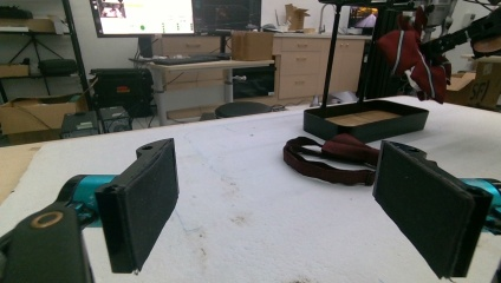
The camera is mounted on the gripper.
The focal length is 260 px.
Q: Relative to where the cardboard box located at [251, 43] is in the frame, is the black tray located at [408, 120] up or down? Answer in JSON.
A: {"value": "down"}
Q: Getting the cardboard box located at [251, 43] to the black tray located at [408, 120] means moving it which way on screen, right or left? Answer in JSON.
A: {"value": "right"}
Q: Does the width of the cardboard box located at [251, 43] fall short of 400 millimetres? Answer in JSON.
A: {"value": true}
